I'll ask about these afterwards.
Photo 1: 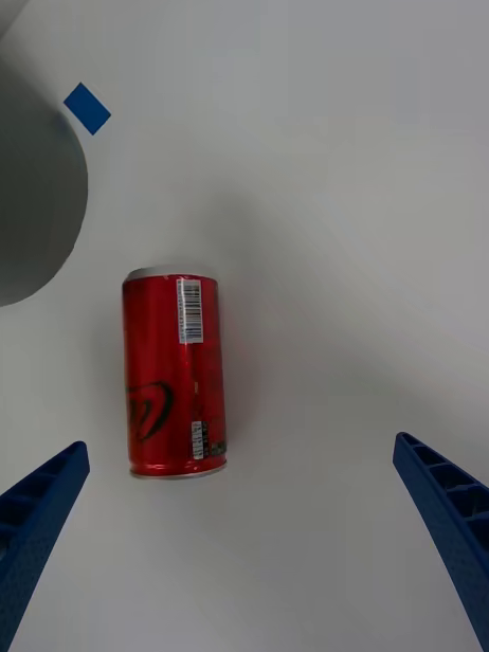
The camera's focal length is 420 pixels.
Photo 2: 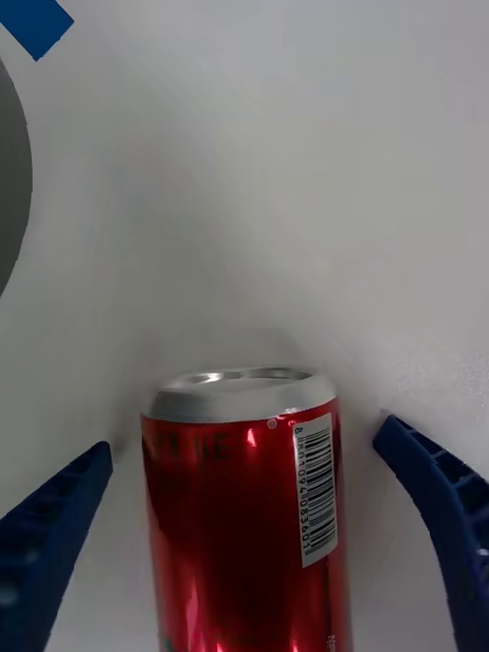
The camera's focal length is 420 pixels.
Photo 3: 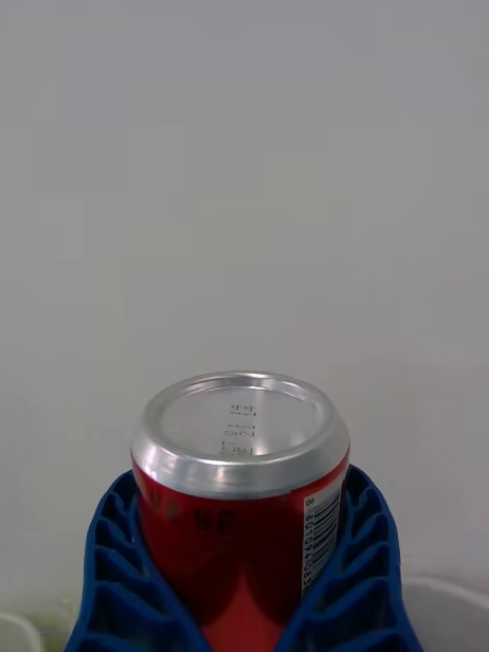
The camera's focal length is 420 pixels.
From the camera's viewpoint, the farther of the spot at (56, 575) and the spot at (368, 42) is the spot at (56, 575).
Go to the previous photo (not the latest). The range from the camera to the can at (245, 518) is 8.9 cm.
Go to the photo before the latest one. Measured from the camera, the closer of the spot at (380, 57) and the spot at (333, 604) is the spot at (333, 604).
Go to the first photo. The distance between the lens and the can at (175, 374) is 20.1 cm.
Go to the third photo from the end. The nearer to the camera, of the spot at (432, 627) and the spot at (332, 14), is the spot at (432, 627).
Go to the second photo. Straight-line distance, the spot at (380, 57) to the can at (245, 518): 14.3 cm.
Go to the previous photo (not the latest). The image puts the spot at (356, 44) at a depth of 13.5 cm.
